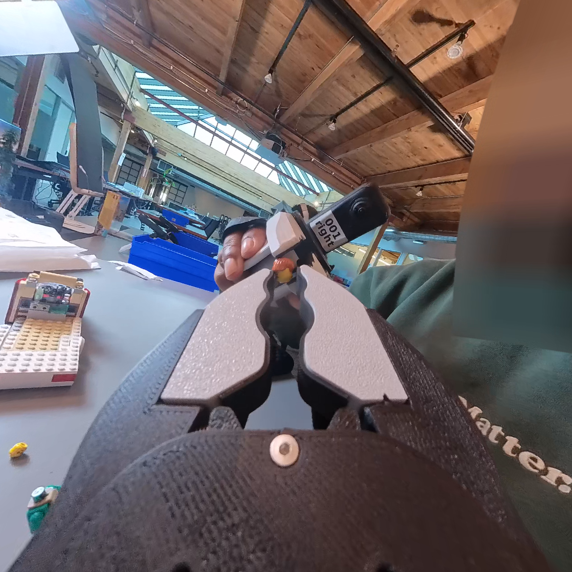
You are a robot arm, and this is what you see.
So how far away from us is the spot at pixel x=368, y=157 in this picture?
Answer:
Roughly 4.68 metres from the viewpoint.
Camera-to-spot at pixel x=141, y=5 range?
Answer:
3.33 metres.
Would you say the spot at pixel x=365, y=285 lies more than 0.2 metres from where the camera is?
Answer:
Yes.
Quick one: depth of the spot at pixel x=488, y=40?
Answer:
It's 2.16 metres away.
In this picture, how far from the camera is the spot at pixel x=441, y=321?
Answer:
It's about 0.28 metres away.
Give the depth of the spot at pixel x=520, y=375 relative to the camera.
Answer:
It's about 0.20 metres away.
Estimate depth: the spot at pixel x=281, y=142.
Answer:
It's 4.56 metres away.
